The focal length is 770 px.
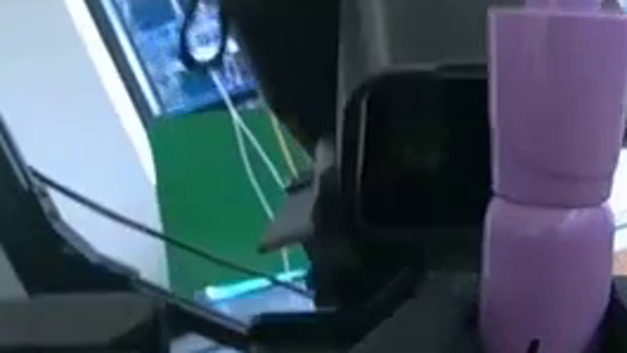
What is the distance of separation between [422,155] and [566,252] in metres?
0.065

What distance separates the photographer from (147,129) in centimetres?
369.9

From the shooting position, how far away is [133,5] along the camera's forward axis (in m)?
3.864

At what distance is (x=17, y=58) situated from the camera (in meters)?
3.419

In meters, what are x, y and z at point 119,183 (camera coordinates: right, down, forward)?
(-0.805, 0.031, 3.519)

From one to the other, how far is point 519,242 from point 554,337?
1.2 cm

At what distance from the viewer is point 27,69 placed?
3426 millimetres

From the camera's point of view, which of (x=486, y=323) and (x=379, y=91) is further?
(x=379, y=91)

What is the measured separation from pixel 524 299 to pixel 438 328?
12 mm

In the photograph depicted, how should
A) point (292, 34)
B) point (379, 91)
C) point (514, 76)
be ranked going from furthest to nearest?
point (292, 34) > point (379, 91) > point (514, 76)

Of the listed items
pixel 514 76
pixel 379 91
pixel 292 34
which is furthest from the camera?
pixel 292 34

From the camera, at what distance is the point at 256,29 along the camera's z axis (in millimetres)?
202

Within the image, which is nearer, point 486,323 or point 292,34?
point 486,323

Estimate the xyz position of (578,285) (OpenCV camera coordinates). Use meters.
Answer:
(0.032, 0.013, 0.088)

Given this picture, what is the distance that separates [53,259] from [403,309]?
23.95 inches

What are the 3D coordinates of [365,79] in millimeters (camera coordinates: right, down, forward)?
(10, -17, 140)

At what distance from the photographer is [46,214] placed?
0.654 m

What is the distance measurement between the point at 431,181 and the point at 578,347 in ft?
0.215

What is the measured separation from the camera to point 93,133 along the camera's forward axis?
11.433 ft

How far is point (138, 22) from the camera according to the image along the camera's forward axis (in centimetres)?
387.6

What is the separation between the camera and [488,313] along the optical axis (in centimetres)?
9.4

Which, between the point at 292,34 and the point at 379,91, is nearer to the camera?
the point at 379,91

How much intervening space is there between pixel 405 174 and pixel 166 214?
3464mm
